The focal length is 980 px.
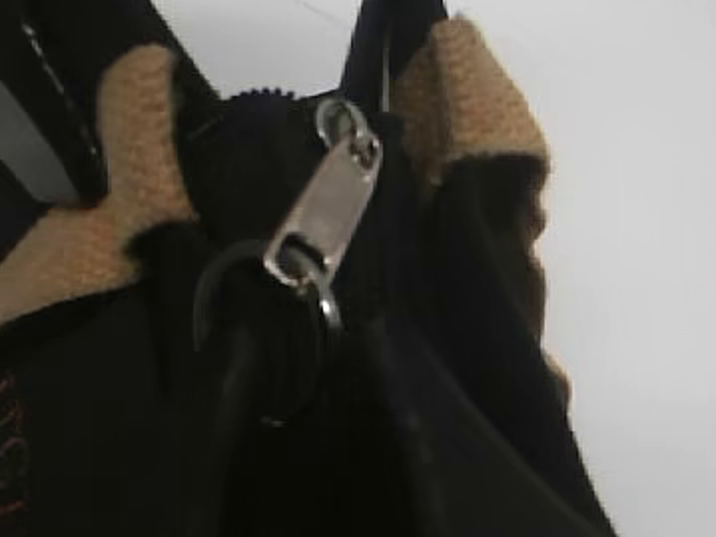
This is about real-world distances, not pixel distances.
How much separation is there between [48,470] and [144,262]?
5.3 cm

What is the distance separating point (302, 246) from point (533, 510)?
0.045 m

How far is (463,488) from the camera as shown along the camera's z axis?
0.086 metres

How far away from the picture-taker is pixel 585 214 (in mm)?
349

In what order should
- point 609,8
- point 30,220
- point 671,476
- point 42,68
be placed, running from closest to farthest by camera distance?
point 42,68 → point 30,220 → point 671,476 → point 609,8

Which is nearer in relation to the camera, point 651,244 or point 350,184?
point 350,184

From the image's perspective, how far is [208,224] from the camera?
0.129 metres

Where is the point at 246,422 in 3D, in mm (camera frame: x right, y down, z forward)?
(-11, 15, 100)

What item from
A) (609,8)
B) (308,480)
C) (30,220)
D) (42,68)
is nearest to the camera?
(308,480)

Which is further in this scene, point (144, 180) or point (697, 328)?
point (697, 328)

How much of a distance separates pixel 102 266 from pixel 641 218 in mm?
249

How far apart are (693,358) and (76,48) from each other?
26.5cm

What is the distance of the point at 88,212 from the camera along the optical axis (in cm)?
16.0

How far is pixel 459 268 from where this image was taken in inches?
5.82

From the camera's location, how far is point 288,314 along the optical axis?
114 mm

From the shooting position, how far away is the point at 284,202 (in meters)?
0.123

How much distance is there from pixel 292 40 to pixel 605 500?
0.603ft

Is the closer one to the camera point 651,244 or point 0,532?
point 0,532

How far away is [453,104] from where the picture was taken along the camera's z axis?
0.159 metres

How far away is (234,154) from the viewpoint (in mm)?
131

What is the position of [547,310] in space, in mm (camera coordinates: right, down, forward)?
(64, 14, 335)

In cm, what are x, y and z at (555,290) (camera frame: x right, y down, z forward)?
(6.7, 0.7, 33.8)

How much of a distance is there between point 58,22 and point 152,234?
0.035 metres
